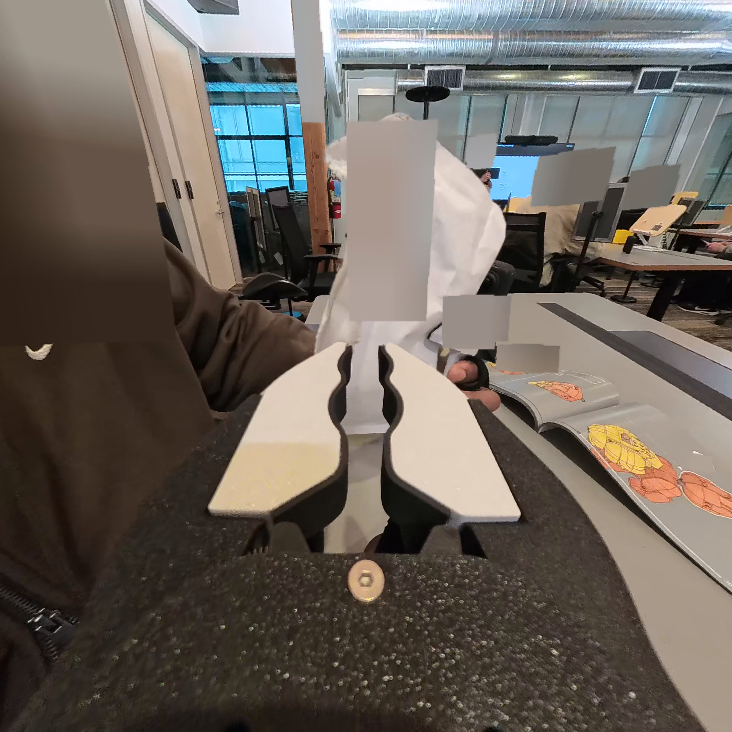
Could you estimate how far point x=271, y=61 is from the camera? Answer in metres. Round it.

Estimated at 3.83 metres.

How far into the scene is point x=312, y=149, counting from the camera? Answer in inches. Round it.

I'd estimate 103 inches.

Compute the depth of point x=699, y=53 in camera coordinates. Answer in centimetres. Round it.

I'd say 401 centimetres.

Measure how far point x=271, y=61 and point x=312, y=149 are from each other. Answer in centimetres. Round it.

Best guess: 240 centimetres.

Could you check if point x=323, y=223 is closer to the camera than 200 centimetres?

no

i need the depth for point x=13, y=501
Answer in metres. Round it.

0.17 metres from the camera.

